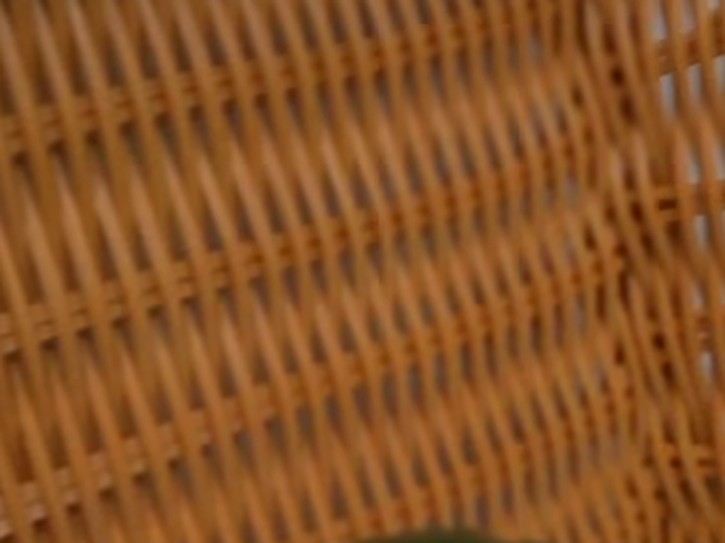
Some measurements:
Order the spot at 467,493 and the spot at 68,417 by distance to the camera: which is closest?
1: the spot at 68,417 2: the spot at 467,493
1
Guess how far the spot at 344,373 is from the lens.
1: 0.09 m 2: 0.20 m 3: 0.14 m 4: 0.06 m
2
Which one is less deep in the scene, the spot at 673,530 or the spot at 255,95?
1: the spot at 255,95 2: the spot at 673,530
1
